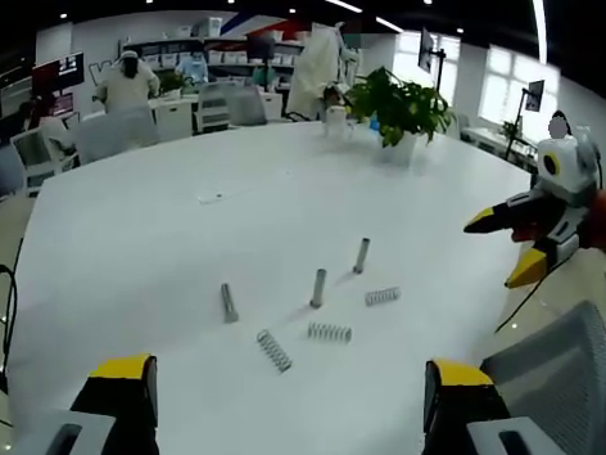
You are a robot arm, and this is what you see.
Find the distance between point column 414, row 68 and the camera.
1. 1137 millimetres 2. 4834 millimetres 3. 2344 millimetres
2.
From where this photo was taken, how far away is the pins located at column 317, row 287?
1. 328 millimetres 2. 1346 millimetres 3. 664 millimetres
1.
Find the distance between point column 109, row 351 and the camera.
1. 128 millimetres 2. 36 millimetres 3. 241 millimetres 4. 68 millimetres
3.
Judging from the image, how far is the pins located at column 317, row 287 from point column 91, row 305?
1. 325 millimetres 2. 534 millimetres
1.
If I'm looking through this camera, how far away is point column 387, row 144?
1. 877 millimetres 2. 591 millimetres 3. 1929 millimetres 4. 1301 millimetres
1.
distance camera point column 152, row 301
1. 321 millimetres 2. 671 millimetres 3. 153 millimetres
1.
